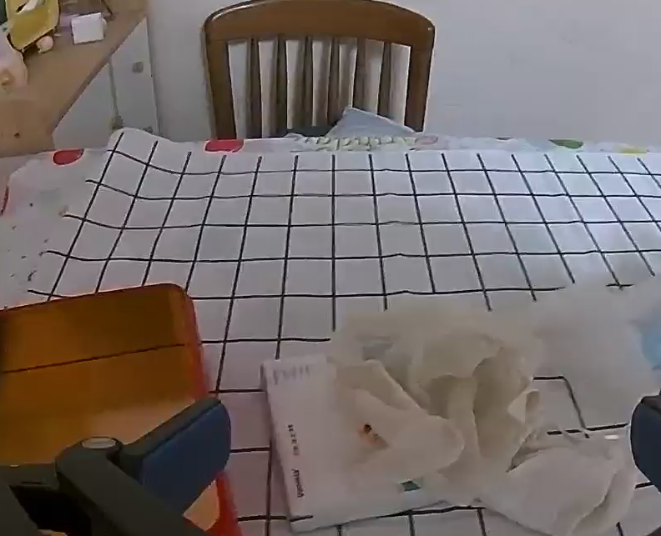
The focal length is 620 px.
[request] Depth estimate for pixel (157, 200), please. Use centimetres.
[reply] 58.5
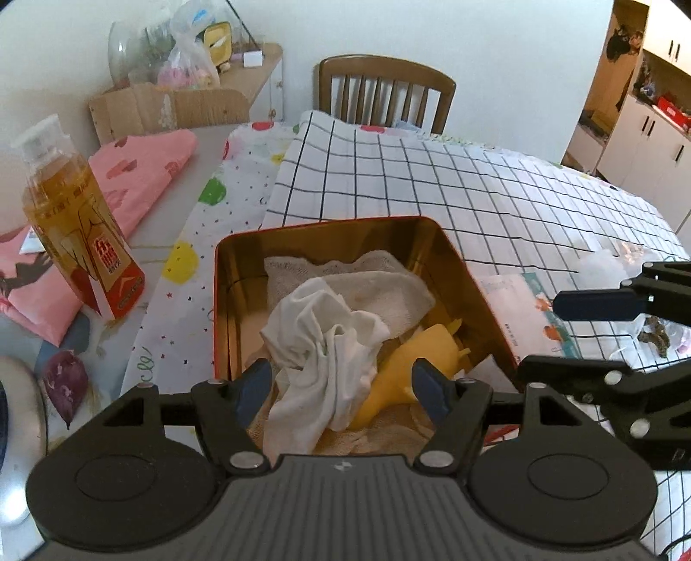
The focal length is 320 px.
[request] Depth estimate for pixel (559, 351), please. Use centimetres.
[reply] 23.5
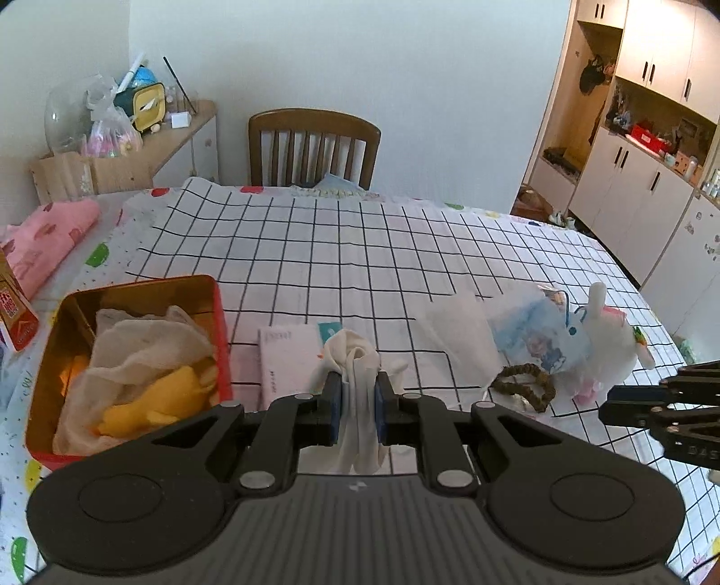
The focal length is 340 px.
[request] Depth estimate for pixel (413, 362), please. Use centimetres.
[reply] 34.6
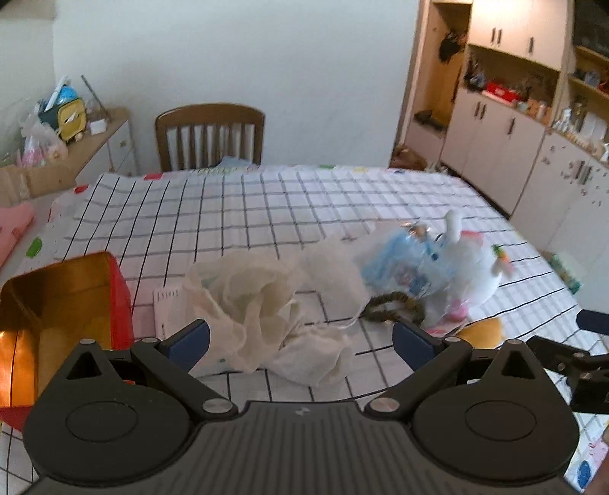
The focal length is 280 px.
[request] Depth estimate for pixel (201, 62), please. Use centimetres.
[reply] 90.3
